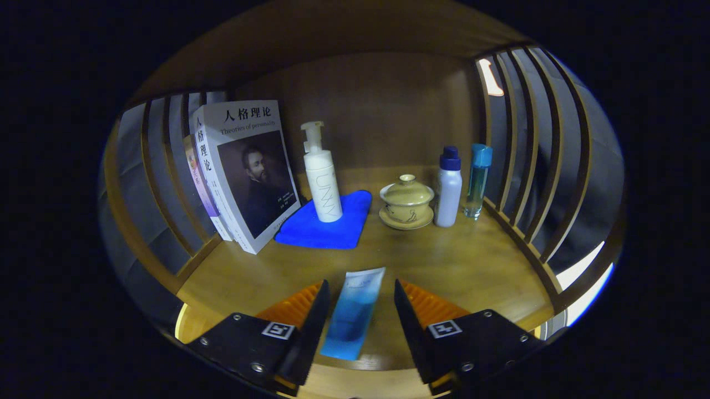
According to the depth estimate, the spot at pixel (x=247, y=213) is 0.236 metres from the camera.
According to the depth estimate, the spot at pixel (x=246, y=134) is 0.215 metres from the camera.
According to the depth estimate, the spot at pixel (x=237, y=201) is 0.217 metres from the camera.
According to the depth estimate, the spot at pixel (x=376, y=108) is 0.292 metres from the camera.
